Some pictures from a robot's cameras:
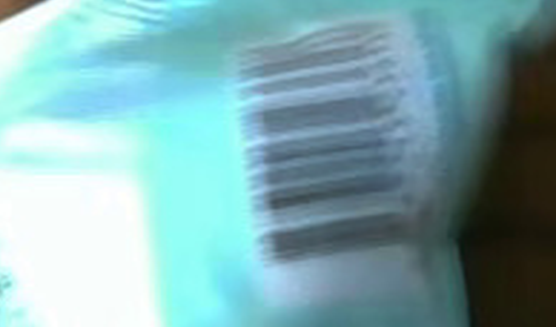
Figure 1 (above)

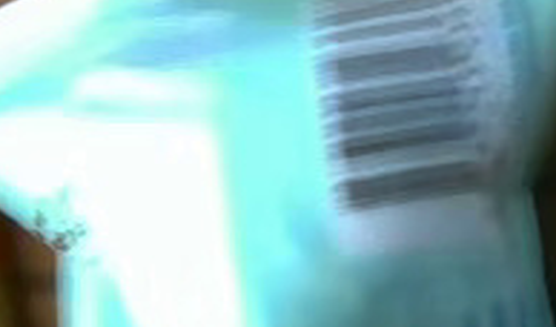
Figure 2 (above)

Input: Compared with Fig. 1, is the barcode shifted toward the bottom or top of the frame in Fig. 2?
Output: Top.
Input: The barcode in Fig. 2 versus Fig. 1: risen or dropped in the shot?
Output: Risen.
